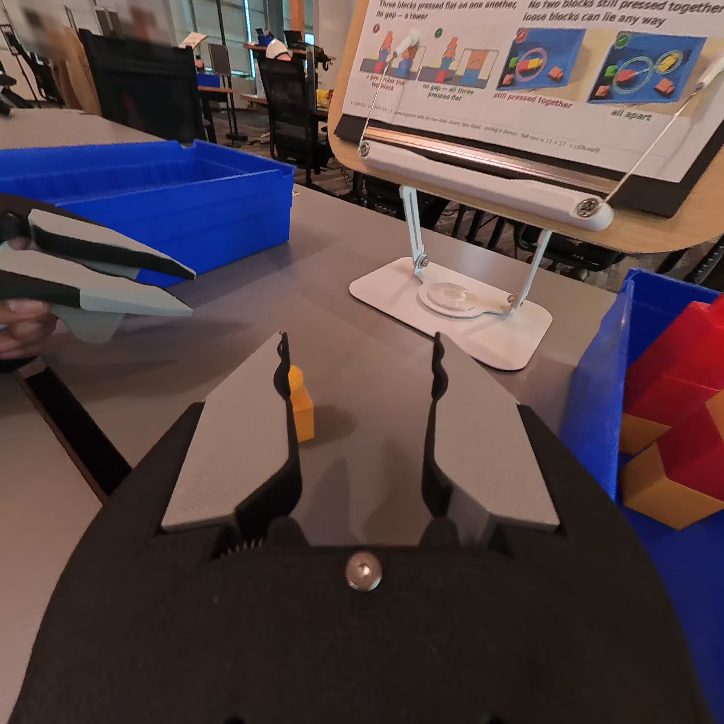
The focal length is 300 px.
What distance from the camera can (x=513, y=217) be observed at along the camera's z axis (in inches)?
9.46

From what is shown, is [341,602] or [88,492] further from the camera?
[88,492]

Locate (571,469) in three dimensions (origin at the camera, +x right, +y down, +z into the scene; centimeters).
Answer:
(4.9, 2.5, 7.1)

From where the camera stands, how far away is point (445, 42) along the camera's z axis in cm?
24.3

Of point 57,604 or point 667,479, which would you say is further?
point 667,479

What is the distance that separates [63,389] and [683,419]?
449mm

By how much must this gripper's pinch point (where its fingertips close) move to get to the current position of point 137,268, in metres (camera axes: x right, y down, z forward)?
(-0.181, -0.061, 0.093)

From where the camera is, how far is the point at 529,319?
1.226 ft

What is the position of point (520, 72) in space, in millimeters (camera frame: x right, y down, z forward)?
(114, -209, 219)

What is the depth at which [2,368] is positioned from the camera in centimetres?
23.2

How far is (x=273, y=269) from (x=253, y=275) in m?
0.030

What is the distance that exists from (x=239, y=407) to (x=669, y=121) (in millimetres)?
288

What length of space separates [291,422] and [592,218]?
0.231 m

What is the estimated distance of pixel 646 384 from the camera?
0.672 feet

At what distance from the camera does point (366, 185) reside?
6.988ft

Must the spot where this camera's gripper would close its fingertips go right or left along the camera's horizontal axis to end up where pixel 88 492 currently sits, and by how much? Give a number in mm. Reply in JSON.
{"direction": "left", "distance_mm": 162}

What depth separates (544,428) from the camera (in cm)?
8.2

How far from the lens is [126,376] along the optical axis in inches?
9.77

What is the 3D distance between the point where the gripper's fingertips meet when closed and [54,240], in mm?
226

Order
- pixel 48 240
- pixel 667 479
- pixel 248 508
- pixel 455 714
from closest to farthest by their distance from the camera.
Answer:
pixel 455 714, pixel 248 508, pixel 667 479, pixel 48 240

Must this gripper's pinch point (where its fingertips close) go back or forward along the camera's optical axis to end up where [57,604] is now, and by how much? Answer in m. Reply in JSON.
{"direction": "back", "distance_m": 0.104}

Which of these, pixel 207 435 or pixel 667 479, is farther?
pixel 667 479

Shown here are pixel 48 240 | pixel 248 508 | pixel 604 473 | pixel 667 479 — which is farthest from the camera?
pixel 48 240

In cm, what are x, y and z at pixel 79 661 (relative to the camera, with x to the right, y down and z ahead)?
(-4.0, 4.3, 4.3)

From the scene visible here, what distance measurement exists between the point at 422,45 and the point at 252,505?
356 millimetres

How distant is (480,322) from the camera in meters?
0.357

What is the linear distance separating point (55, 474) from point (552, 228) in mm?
375
